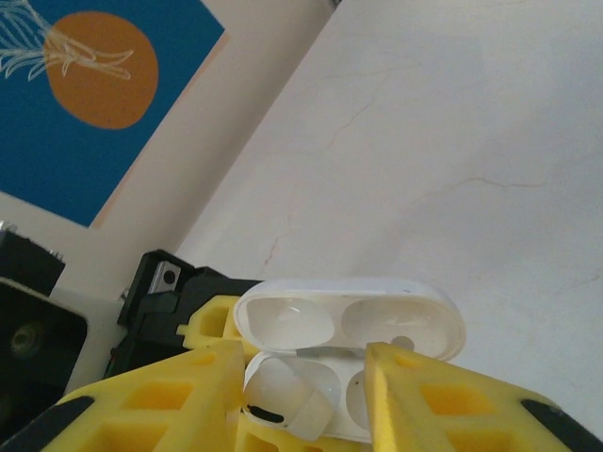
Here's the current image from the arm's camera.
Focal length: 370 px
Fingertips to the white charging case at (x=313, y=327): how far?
0.8 cm.
